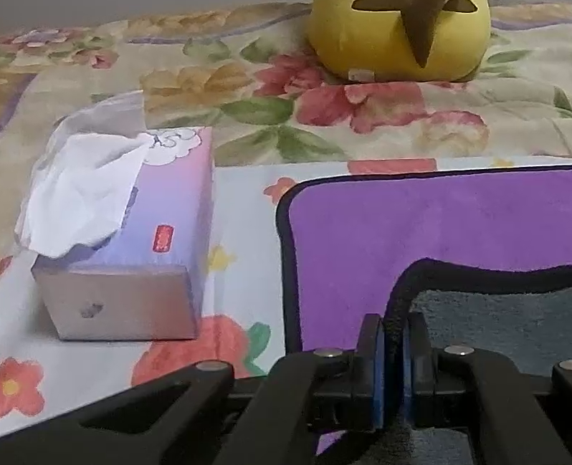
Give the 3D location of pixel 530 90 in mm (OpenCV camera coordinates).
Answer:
(299, -177, 596)

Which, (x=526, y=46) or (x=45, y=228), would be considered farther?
(x=526, y=46)

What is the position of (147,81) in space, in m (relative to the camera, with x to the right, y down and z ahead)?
(-0.187, -0.192, 0.664)

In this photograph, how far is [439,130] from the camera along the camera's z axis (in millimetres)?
532

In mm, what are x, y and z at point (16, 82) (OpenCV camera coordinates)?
(-369, -189, 629)

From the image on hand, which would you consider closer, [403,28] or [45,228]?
[45,228]

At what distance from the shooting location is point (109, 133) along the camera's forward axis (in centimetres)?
34.5

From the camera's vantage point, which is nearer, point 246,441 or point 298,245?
point 246,441

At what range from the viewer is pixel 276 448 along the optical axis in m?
0.07

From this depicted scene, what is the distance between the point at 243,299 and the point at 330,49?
1.340 ft

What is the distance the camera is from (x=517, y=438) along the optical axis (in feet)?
0.22

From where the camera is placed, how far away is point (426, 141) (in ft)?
1.69

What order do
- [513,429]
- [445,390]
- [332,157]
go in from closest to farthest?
[513,429] < [445,390] < [332,157]

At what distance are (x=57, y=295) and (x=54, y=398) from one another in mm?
56

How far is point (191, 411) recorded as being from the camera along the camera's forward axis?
0.08 m

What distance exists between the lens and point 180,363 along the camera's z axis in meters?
0.28

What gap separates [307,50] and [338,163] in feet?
1.10

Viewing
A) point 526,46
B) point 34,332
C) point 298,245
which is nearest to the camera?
point 34,332

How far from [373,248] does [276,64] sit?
1.360 feet

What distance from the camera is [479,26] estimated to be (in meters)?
0.59

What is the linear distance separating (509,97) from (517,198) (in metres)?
0.25

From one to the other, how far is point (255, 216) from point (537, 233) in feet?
0.68

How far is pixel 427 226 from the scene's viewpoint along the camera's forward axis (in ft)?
1.20
